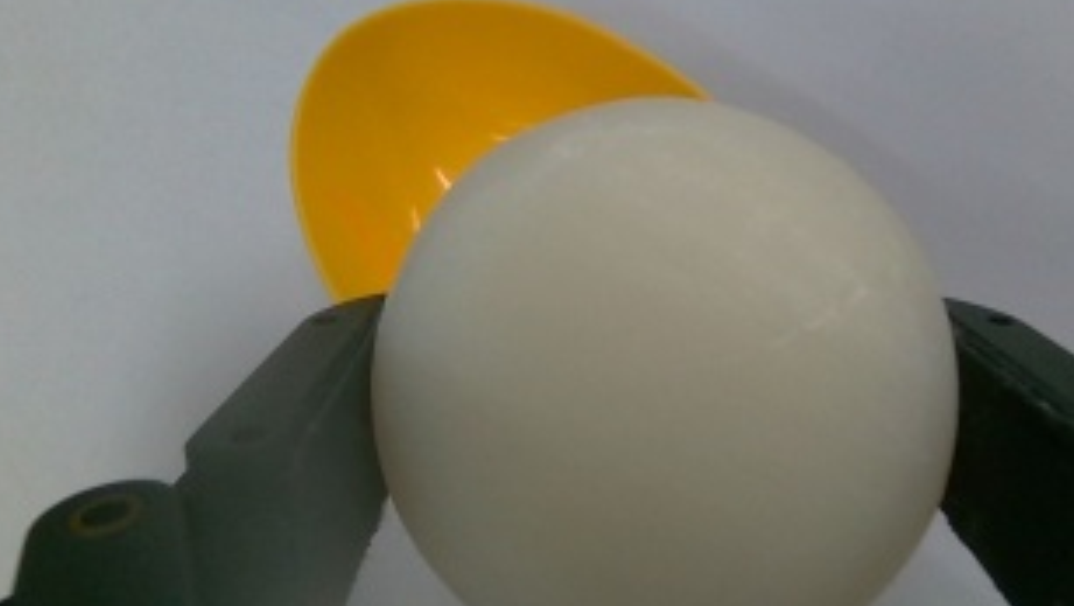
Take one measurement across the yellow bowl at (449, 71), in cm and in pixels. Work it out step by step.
Physical span ≈ 6.4 cm
Edges: (296, 201), (586, 26)
Apparent span = sqrt((586 - 296)^2 + (201 - 26)^2) = 339 px
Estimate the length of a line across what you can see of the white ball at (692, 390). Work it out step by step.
Physical span ≈ 5.7 cm
Edges: (376, 390), (953, 390)
Apparent span = 953 - 376 = 577 px
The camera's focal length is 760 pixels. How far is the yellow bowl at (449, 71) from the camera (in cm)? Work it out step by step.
Distance = focal length * physical span / apparent span = 760 * 6.4 / 339 = 14.3 cm
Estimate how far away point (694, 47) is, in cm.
19.8
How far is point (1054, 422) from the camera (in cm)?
7.0
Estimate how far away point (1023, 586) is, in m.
0.076
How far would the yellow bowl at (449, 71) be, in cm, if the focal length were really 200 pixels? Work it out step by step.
Distance = focal length * physical span / apparent span = 200 * 6.4 / 339 = 3.8 cm
